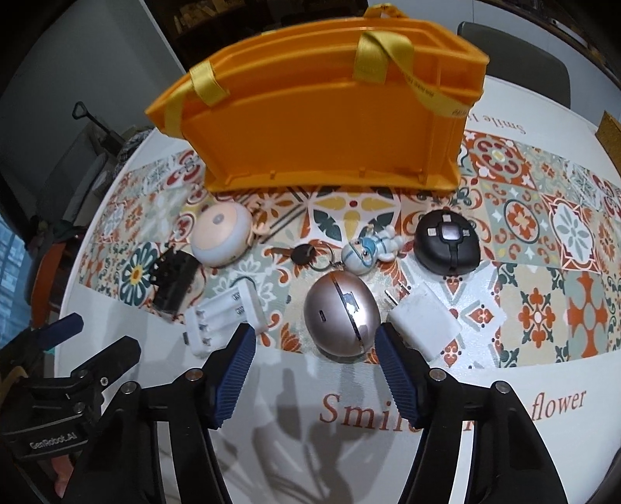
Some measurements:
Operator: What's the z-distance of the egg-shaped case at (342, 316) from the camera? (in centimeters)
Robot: 15.4
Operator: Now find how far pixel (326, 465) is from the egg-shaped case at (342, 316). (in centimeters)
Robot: 12.1
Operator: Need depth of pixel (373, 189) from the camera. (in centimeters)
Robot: 22.5
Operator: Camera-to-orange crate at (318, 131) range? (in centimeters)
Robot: 17.6
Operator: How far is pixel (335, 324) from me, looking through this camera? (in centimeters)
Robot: 15.4
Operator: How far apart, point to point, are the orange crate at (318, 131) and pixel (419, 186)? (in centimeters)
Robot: 10.2
